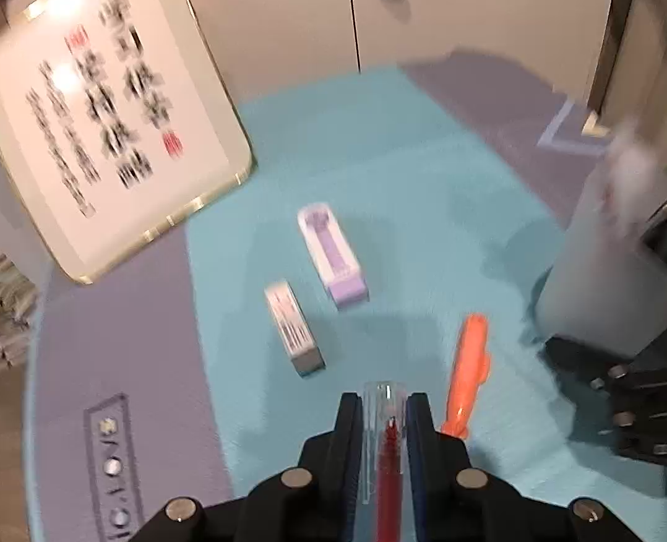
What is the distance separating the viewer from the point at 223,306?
237 millimetres

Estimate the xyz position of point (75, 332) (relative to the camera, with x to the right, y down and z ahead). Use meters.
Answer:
(-0.208, 0.042, 0.250)

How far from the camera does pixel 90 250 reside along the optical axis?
0.881 feet

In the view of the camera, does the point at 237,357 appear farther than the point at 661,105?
No

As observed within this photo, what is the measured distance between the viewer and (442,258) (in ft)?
0.753

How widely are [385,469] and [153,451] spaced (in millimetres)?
151

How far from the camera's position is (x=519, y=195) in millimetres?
253

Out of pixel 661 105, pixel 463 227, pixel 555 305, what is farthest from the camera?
pixel 661 105

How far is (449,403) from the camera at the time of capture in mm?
170

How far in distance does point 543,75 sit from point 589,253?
28.15 inches

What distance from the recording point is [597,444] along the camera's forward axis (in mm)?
142

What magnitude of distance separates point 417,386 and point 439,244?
9.6cm

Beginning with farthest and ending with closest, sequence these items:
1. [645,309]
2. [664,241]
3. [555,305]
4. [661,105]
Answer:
[661,105]
[555,305]
[645,309]
[664,241]

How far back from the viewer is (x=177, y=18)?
23.8cm

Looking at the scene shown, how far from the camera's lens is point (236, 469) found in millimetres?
173

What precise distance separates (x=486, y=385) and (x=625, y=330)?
76 mm

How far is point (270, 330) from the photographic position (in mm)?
220

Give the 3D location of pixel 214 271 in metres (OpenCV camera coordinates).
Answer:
(-0.083, -0.001, 0.257)

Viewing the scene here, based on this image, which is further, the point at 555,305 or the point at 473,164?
the point at 473,164

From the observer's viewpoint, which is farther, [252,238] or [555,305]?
[252,238]

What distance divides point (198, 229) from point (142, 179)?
0.211ft

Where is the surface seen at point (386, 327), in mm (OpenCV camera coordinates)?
(29, 31, 208)

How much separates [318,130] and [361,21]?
32.2cm
